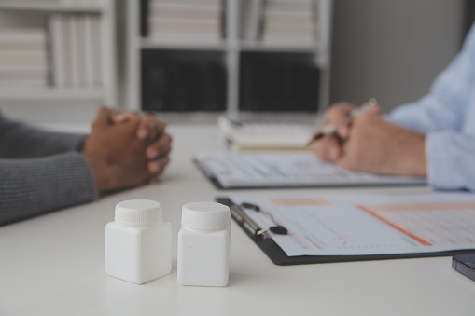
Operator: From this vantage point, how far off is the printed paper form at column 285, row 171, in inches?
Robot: 37.8 in
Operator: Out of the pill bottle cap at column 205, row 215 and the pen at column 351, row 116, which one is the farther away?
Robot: the pen
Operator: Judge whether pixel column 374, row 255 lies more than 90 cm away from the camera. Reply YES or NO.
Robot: NO
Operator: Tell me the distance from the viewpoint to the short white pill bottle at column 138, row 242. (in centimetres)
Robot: 61.3 cm
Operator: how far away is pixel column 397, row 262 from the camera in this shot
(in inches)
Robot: 26.1 in
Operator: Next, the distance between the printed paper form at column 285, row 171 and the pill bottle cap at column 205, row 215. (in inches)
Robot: 14.2 in
